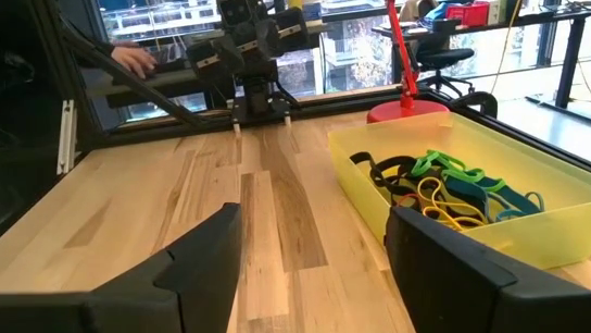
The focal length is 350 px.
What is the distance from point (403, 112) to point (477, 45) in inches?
132.19

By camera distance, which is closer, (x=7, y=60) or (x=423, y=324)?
(x=423, y=324)

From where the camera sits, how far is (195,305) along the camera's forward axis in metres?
0.065

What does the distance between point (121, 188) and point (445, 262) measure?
0.550 m

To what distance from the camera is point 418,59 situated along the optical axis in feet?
9.319

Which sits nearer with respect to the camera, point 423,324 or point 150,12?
point 423,324

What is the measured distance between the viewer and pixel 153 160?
2.042 ft

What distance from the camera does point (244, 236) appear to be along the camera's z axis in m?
0.396

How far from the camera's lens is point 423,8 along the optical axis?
10.273ft

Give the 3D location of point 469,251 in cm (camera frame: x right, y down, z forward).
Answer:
(3.6, 1.7, 7.4)

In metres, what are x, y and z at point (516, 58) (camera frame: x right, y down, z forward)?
(2.229, -1.093, 3.570)

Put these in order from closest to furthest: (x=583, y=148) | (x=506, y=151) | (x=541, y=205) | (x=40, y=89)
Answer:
(x=541, y=205) → (x=506, y=151) → (x=40, y=89) → (x=583, y=148)

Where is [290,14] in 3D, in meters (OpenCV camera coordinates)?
(-0.008, -0.241, 0.553)

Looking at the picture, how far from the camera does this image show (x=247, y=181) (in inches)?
20.33

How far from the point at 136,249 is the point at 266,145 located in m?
0.302

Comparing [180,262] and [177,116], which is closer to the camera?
[180,262]

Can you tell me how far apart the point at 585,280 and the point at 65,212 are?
23.17 inches

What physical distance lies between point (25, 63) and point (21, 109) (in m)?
0.098

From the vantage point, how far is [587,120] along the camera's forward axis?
274.1 cm

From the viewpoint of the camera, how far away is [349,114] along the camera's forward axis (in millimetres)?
743

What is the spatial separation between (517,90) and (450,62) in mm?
1050

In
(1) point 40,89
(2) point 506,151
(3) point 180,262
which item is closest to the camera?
(3) point 180,262

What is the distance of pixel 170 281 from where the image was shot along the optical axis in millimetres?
61
